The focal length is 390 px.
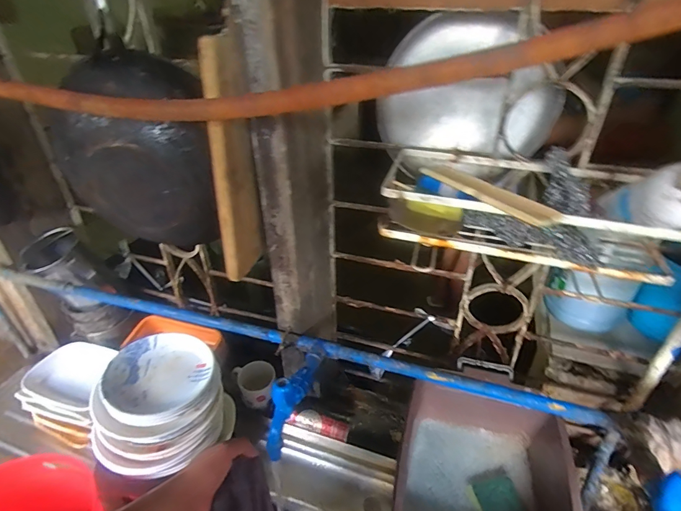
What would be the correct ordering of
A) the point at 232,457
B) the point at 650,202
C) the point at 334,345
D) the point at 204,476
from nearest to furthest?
the point at 650,202, the point at 204,476, the point at 232,457, the point at 334,345

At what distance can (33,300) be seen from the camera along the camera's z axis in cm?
88.5

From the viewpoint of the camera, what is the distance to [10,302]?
3.115 ft

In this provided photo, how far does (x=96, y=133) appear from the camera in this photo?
497 millimetres

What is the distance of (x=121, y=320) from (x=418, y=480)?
0.741m

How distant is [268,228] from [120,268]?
0.591 m

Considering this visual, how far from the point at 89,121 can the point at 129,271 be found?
1.864ft

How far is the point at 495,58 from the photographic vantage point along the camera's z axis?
0.289 m

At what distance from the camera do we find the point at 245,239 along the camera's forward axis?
1.734 ft

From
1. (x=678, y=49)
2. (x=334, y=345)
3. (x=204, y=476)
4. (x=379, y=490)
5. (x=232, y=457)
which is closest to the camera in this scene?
(x=204, y=476)

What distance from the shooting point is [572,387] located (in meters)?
0.760

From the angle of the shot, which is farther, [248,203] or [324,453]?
[324,453]

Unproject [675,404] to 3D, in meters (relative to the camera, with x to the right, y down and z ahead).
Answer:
(0.554, 0.246, 0.650)

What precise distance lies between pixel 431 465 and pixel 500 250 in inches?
17.59

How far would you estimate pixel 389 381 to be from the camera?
0.912 meters

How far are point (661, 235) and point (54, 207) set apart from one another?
111.7cm

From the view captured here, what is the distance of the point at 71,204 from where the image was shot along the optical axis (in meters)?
0.920

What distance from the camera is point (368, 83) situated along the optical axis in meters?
0.312

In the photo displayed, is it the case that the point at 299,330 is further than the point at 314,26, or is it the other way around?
the point at 299,330

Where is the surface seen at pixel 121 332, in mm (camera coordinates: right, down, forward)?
(-527, 184, 945)

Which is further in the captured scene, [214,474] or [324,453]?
[324,453]

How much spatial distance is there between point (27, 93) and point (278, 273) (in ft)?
1.180

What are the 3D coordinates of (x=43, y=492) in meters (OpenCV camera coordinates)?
(-0.477, 0.381, 0.632)
